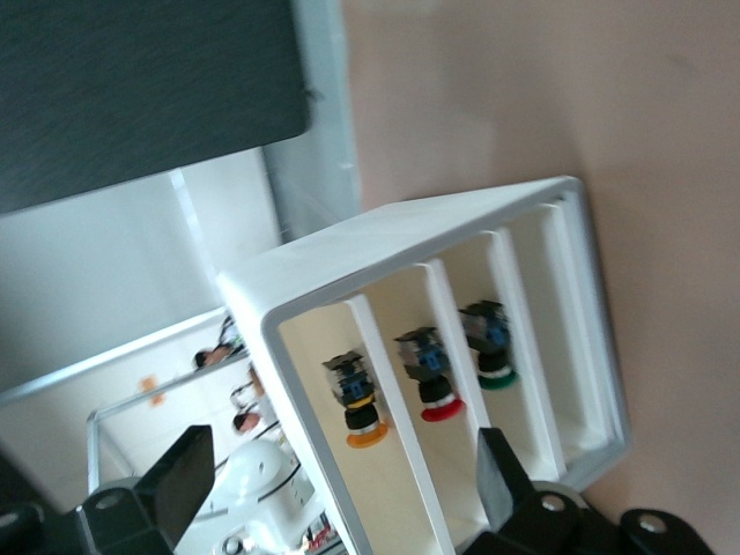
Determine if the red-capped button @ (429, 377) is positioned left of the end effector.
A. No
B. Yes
A
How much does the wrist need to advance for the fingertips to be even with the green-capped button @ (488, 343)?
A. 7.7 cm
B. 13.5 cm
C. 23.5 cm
C
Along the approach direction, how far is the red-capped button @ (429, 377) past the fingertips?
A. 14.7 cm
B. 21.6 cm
B
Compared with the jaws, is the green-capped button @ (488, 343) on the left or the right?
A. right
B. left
A
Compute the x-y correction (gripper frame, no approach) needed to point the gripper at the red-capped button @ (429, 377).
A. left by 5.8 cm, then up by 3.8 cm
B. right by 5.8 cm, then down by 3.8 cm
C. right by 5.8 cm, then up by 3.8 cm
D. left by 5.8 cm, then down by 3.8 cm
B
